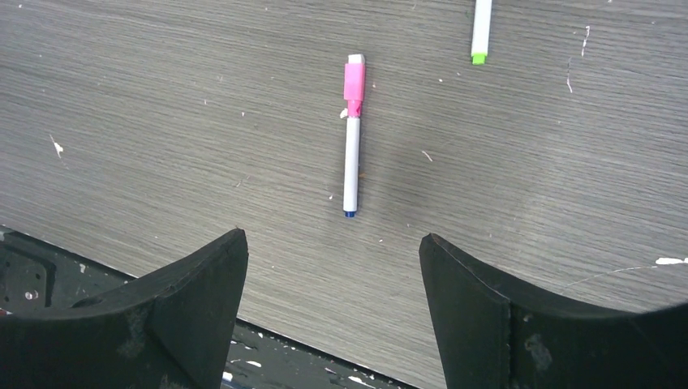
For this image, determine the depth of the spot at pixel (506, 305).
7.5 centimeters
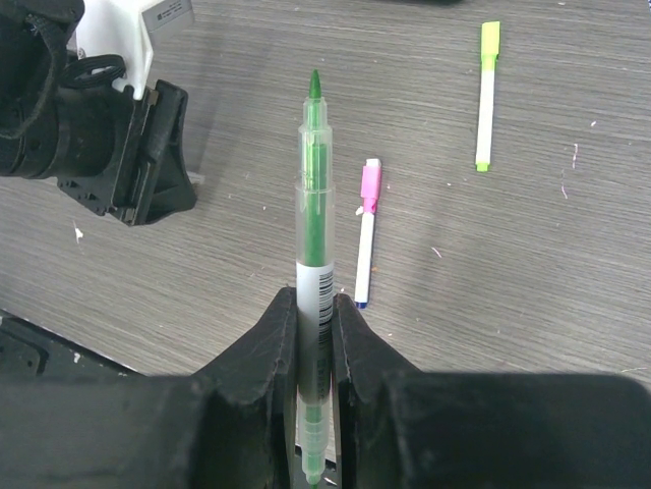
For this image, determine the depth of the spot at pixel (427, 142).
33.3 centimeters
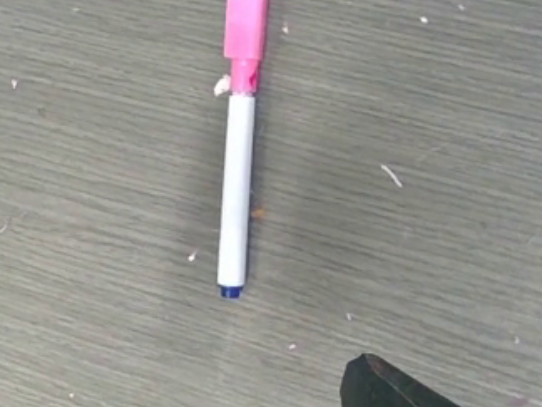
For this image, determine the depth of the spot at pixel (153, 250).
27.0 centimeters
